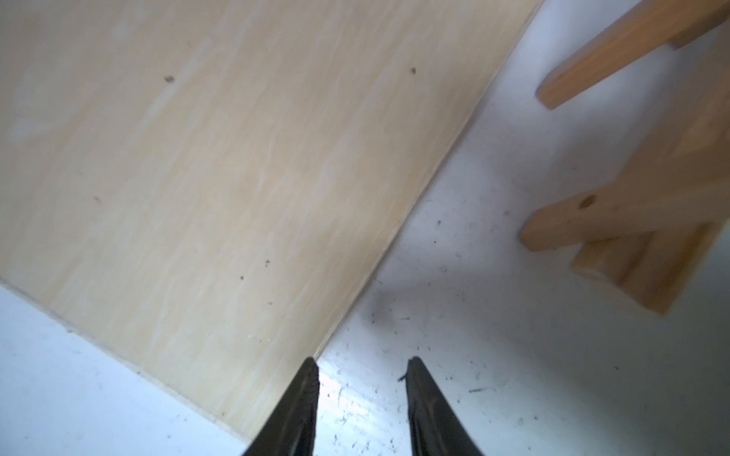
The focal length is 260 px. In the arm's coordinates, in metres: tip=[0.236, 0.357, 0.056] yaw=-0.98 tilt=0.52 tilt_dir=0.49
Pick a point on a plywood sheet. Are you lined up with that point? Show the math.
Plywood sheet: pixel (226, 143)
Spot straight below the gripper: (359, 329)
Error right in the picture ≈ -0.068 m
Error up in the picture ≈ 0.090 m
Picture right, in the arm's axes = (cos(yaw), sin(yaw)) = (cos(-0.98), sin(-0.98)) = (0.557, -0.830)
Picture up, in the arm's axes = (-sin(yaw), cos(yaw)) = (0.830, 0.557)
Move = error right × picture right + error up × picture up = -0.068 × (0.557, -0.830) + 0.090 × (0.830, 0.557) = (0.037, 0.107) m
New position = tip + move = (0.236, 0.357) + (0.037, 0.107) = (0.273, 0.464) m
Distance to move = √(0.037² + 0.107²) = 0.113 m
Lined up (within 0.02 m)? 0.113 ≥ 0.02, so no
